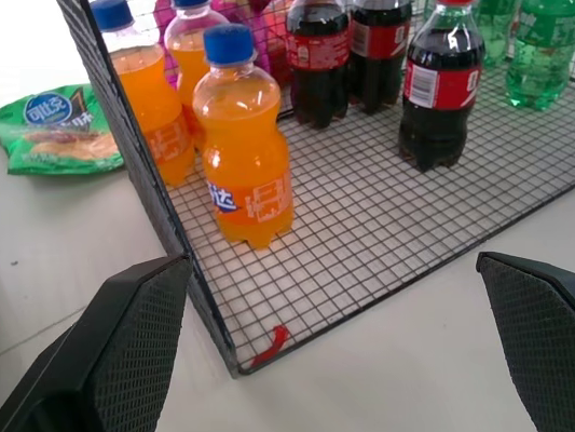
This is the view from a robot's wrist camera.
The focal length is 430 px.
### Point (154, 345) and point (263, 365): which of them is farther from the lens?
point (263, 365)

### Give the depth of point (320, 241) relative to the camera. Measure in centimetres.
33.2cm

### Give me the range from the camera to point (4, 215). Measure in centimetres.
39.4cm

### Relative to the camera, is point (333, 408) nearer than point (497, 89)? (yes/no)
yes

### Could you estimate how far point (85, 238) is from the camera? Measure in centimetres.
36.3cm

